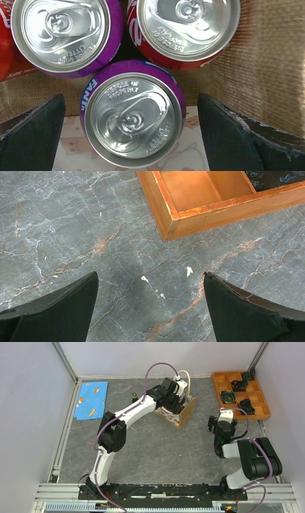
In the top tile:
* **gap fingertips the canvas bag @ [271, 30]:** 3.3 inches
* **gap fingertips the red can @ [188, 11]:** 2.4 inches
